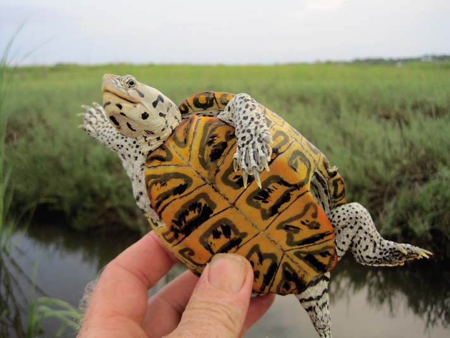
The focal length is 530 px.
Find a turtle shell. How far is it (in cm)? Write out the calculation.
Pixel: (242, 211)
Endpoints: (147, 157), (333, 245)
Span in pixels = √((333 − 147)² + (245 − 157)²) = 206 px
Actual span ≈ 10.0 cm
Depth = focal length × actual span / span in pixels = 530 × 10.0 / 206 = 25.7 cm
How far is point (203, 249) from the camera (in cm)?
27.1
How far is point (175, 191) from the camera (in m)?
0.258
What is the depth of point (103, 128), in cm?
30.6
